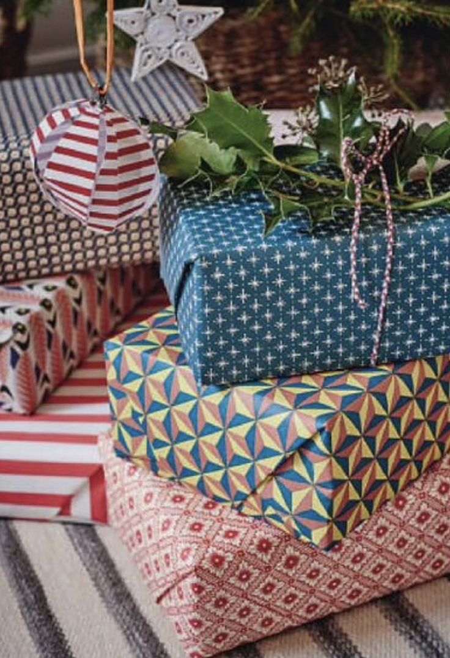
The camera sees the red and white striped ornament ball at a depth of 0.843 m.
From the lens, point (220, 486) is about 0.890 m away.
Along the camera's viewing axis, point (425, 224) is 0.848 m out.
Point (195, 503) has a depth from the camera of 0.900 m.
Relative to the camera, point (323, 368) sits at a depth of 0.868 m.
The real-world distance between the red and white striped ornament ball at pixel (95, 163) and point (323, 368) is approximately 0.171 m.
